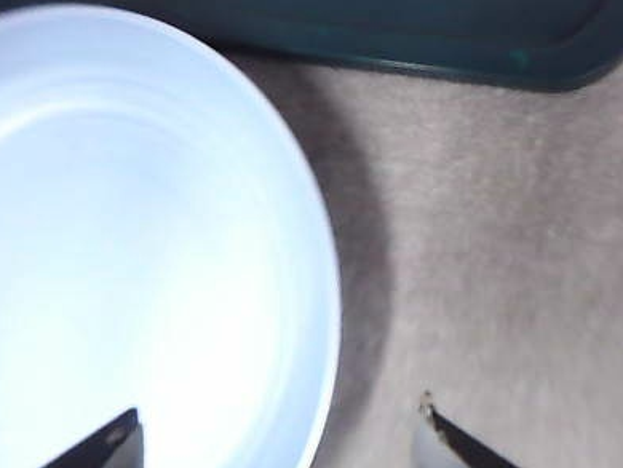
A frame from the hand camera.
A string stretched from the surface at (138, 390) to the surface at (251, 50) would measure 12.1 centimeters.
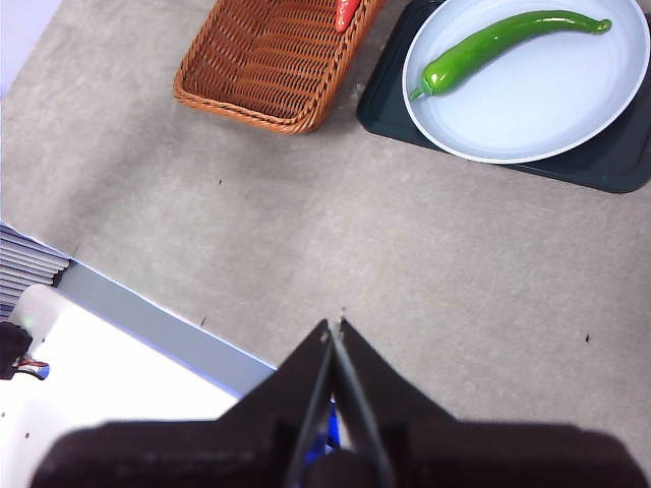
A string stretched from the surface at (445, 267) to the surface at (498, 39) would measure 21.0 centimeters.
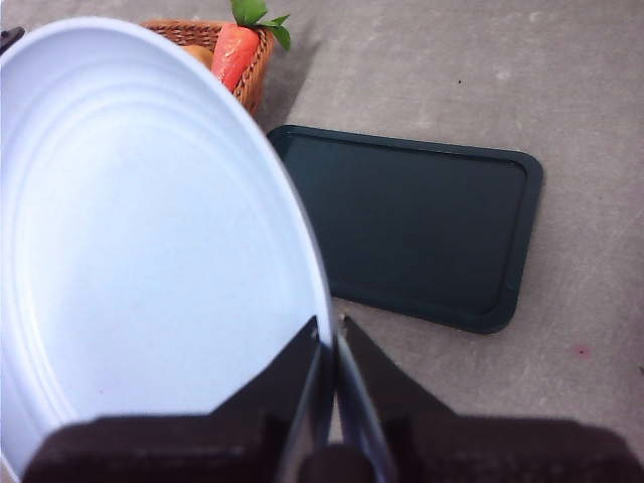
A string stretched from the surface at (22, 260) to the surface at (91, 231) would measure 4.0 centimeters.
